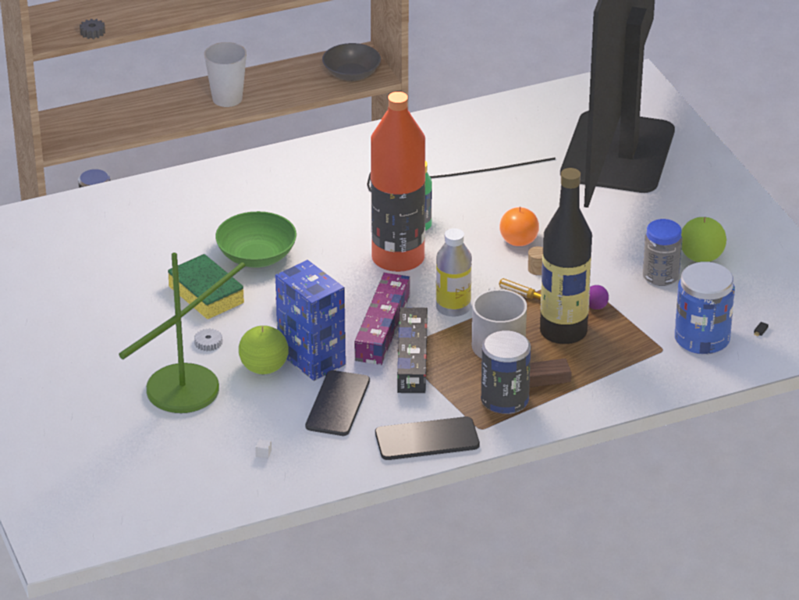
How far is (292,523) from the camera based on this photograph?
397.5 centimetres

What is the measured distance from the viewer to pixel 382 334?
4.229 metres

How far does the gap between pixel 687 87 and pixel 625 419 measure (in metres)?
2.107

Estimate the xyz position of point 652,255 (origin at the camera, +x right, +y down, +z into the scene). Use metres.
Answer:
(0.407, -0.071, 4.358)

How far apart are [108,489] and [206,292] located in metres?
0.344

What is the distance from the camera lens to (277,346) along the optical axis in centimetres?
417.7

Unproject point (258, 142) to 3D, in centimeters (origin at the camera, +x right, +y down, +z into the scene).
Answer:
(-30.9, -34.5, 593.5)

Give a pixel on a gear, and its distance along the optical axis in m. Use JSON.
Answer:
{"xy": [208, 339], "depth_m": 4.267}

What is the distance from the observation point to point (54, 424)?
412.1cm

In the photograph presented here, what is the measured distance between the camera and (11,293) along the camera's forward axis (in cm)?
438.1

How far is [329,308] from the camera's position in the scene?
4.141 meters

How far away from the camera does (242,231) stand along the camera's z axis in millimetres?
4486

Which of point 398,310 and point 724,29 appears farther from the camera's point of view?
point 724,29

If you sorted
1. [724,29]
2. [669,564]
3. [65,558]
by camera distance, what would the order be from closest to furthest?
[65,558] < [669,564] < [724,29]

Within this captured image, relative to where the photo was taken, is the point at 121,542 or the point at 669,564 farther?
the point at 669,564

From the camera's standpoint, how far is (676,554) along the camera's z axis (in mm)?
4889

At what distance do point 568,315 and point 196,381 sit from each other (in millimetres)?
590

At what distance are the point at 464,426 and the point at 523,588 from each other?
2.608ft

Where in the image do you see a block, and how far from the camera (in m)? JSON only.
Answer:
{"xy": [263, 448], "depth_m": 4.047}
